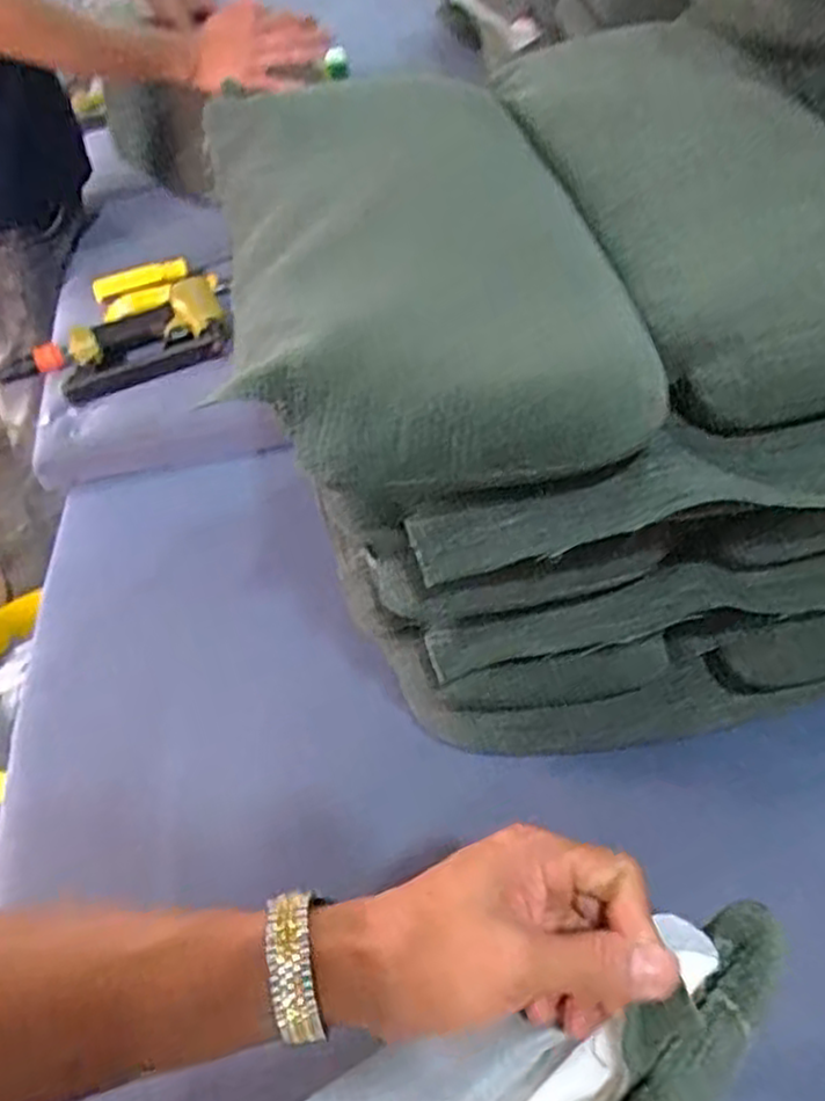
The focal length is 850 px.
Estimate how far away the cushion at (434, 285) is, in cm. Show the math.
Edges: (224, 390), (668, 387)
Physical span ≈ 26.5 cm
Span in pixels = sqrt((668 - 224)^2 + (390 - 387)^2) = 444 px
Depth = focal length * physical span / span in pixels = 850 * 26.5 / 444 = 50.7 cm
